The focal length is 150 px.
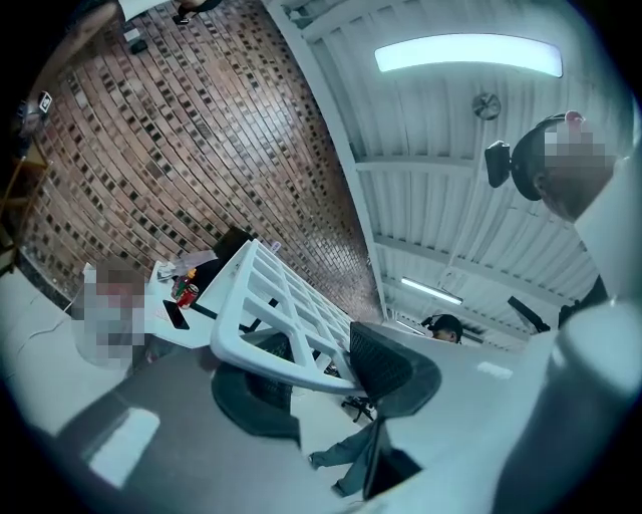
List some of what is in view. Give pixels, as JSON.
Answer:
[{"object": "shelf", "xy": [271, 301]}]

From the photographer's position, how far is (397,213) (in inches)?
85.13

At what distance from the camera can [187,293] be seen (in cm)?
53.9

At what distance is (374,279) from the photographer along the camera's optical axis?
343.7cm

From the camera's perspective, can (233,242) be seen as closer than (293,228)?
Yes

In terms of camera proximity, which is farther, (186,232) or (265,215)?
(265,215)

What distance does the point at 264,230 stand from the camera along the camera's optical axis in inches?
44.64

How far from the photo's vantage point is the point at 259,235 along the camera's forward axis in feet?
3.653

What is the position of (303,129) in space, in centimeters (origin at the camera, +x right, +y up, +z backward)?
(-15.9, 105.4, -106.0)

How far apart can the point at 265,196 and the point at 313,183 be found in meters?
0.499

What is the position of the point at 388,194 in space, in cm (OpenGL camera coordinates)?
(94.9, 85.7, -198.9)

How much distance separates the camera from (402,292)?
12.738ft

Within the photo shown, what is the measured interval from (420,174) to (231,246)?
6.553ft

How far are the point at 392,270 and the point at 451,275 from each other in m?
1.428

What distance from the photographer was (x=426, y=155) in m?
1.247

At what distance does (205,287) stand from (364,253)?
7.688 ft

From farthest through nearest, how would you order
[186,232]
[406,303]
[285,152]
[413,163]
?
[406,303]
[413,163]
[285,152]
[186,232]

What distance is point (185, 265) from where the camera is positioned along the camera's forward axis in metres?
0.657
